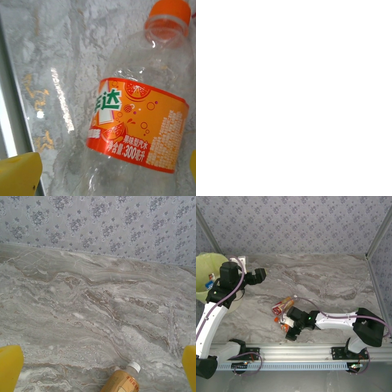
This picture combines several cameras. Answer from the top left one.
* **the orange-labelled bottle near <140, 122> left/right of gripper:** right
